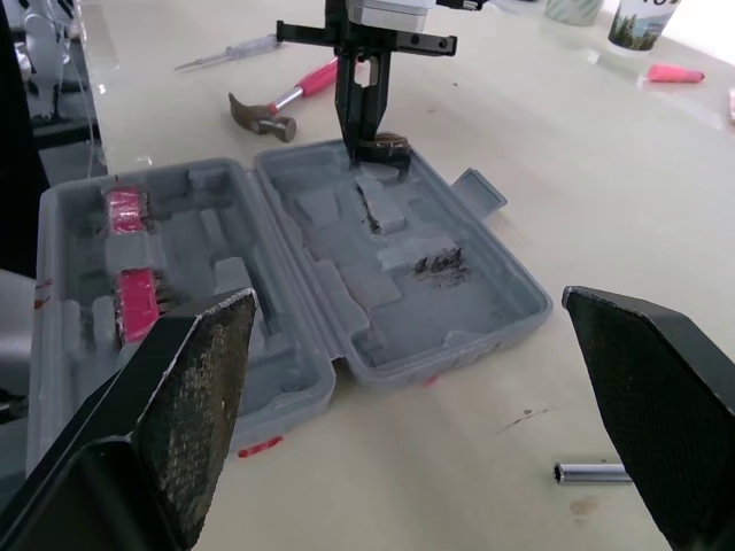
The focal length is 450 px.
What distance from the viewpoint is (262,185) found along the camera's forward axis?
30.5cm

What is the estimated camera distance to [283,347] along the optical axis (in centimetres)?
22.4

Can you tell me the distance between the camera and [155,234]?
28.0 centimetres

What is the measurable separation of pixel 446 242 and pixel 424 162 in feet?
0.27

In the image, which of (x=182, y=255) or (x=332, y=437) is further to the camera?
(x=182, y=255)

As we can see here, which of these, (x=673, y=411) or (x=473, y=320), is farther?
(x=473, y=320)

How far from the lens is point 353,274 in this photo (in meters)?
0.26

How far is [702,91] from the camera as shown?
55.2 cm

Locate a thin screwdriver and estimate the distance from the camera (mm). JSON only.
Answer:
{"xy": [225, 55], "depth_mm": 488}

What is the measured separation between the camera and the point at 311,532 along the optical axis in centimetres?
17.9

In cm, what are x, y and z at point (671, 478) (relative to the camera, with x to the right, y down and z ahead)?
(4.5, 3.0, 6.7)

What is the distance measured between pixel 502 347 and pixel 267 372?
0.411 feet

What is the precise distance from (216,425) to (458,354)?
0.528ft

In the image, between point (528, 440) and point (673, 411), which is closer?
point (673, 411)

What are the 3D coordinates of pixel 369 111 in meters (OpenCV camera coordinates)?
(0.000, -0.116, 0.318)

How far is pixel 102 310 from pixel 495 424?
20.4cm

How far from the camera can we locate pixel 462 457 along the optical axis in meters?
0.20

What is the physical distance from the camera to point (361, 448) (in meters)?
0.20
